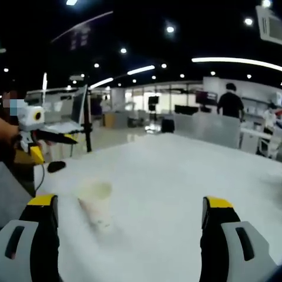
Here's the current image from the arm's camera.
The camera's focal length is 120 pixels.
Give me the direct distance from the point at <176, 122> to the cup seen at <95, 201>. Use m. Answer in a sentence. I get 2.31m.
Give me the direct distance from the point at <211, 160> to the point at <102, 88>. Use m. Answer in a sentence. I get 6.42m.
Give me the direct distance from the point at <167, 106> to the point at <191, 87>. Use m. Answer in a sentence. I get 1.50m.
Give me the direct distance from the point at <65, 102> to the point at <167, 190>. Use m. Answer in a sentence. I get 6.72m.
